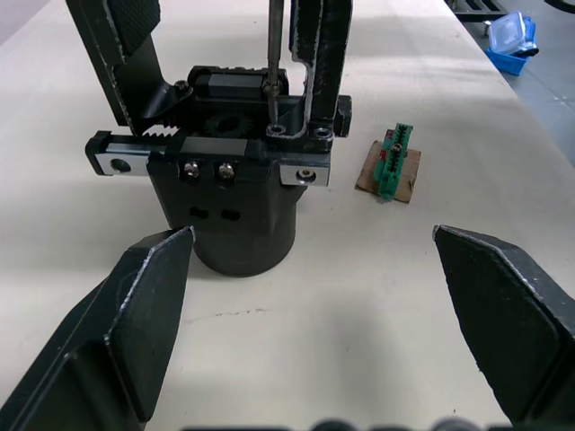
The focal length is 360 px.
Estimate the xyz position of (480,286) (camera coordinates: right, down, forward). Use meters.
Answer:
(0.044, 0.016, 0.079)

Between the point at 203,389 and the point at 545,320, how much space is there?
0.335 ft

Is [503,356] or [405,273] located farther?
[405,273]

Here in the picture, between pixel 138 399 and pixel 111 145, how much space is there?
0.252ft

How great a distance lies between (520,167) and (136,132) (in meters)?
0.19

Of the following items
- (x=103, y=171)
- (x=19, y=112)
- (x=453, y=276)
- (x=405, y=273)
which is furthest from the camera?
(x=19, y=112)

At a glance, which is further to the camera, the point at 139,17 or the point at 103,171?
the point at 103,171

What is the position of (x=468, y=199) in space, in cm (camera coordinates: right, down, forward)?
(9.2, -0.8, 17.6)

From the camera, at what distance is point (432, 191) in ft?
0.59

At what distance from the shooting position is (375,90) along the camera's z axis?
243 mm

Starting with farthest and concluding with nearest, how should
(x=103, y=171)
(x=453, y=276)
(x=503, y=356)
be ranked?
1. (x=103, y=171)
2. (x=453, y=276)
3. (x=503, y=356)

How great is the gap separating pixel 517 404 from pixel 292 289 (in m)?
0.09

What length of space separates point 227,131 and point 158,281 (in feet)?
0.20

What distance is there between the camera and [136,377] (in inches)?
2.48

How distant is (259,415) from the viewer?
11.4 cm

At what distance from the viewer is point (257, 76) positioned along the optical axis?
128mm

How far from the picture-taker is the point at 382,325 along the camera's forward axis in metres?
0.13

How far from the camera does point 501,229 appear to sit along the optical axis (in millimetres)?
164

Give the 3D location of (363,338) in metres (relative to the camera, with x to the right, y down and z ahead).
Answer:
(0.029, 0.046, 0.130)

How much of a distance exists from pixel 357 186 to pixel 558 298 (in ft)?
0.41

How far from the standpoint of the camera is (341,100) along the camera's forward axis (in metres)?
0.12

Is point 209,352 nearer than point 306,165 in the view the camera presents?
No

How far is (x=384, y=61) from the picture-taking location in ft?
0.89
